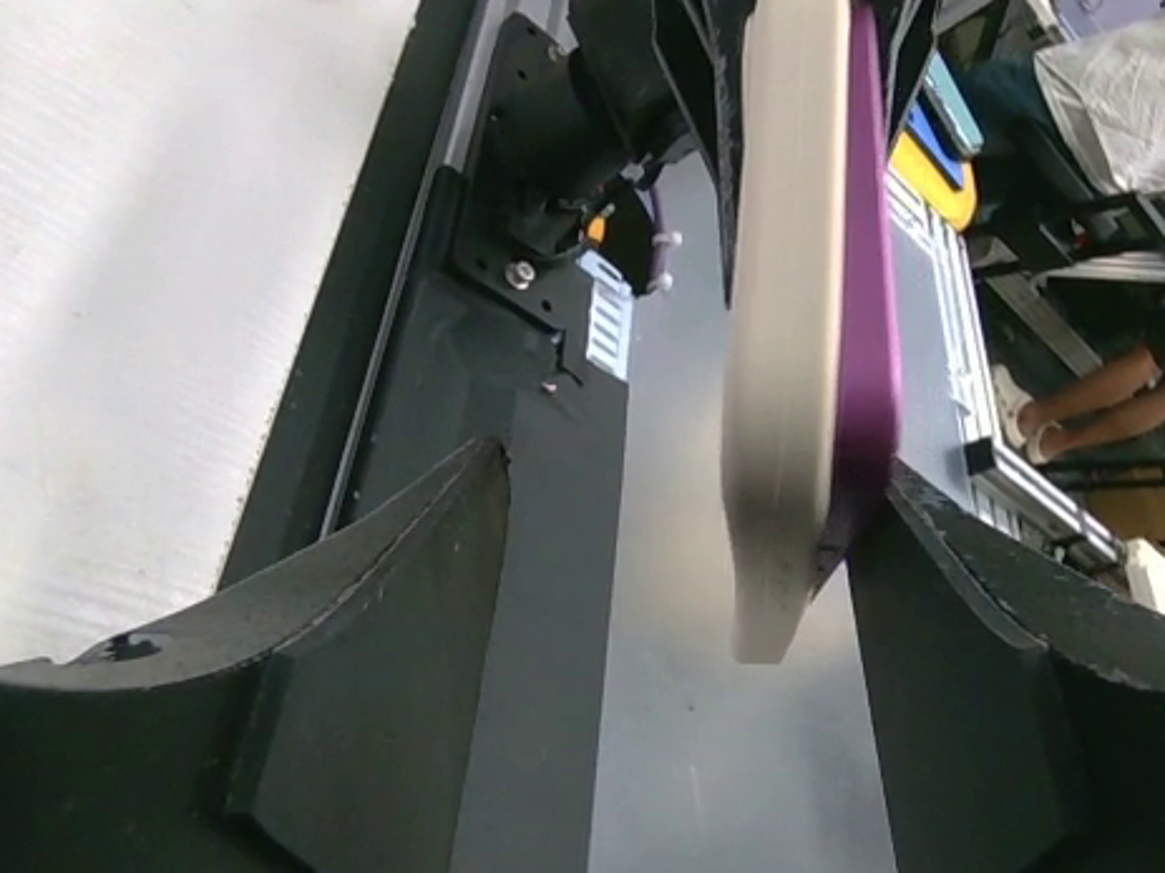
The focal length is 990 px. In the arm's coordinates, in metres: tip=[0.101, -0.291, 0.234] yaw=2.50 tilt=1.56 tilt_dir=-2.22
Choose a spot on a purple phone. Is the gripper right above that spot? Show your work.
Purple phone: at (869, 340)
Spot straight below the gripper: (65, 747)
Error right in the picture ≈ -0.013 m, ignoring height (the point only appears right of the landing spot because of the viewpoint)
Error up in the picture ≈ -0.009 m, ignoring height (the point only appears above the landing spot because of the viewpoint)
Picture right, in the arm's axes = (cos(yaw), sin(yaw)) = (cos(2.50), sin(2.50)) = (-0.801, 0.598)
Picture up, in the arm's axes = (-sin(yaw), cos(yaw)) = (-0.598, -0.801)
Move = error right × picture right + error up × picture up = -0.013 × (-0.801, 0.598) + (-0.009) × (-0.598, -0.801) = (0.016, -0.001) m
Goal = tip + move = (0.101, -0.291) + (0.016, -0.001) = (0.117, -0.292) m
Length of the move = √(0.016² + (-0.001)²) = 0.016 m
Lined up (within 0.02 m)? 0.016 < 0.02, so yes
